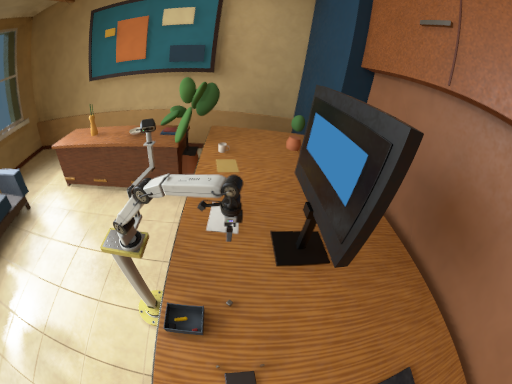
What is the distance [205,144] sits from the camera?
93.12 inches

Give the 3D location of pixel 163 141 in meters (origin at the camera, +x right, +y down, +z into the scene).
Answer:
(-1.203, -0.657, 2.365)

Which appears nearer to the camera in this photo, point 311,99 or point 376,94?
point 376,94

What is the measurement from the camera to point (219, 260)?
3.633 feet

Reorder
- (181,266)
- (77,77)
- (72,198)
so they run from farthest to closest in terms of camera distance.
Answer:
1. (77,77)
2. (72,198)
3. (181,266)

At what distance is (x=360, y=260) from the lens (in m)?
1.216

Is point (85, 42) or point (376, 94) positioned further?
point (85, 42)

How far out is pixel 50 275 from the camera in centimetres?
128.7

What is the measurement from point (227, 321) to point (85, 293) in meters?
1.735

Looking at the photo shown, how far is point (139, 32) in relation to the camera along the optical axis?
2.468m

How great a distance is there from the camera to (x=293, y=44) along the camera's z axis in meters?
3.106

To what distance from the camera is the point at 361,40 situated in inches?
67.70

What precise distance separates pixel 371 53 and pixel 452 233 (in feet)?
6.804

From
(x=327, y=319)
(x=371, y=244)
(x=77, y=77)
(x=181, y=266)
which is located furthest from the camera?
(x=77, y=77)

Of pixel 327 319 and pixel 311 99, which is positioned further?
pixel 311 99

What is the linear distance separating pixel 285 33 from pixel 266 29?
14.62 inches

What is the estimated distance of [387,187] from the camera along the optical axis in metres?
0.517

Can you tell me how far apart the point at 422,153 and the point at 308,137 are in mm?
1250

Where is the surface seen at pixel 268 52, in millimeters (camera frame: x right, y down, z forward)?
(239, -2666, 3193)

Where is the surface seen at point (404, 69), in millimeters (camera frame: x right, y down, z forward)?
(1390, -1147, 1264)

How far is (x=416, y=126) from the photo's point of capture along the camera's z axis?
1.420 metres

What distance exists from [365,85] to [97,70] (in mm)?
4935

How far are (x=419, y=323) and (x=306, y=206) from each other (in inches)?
44.43
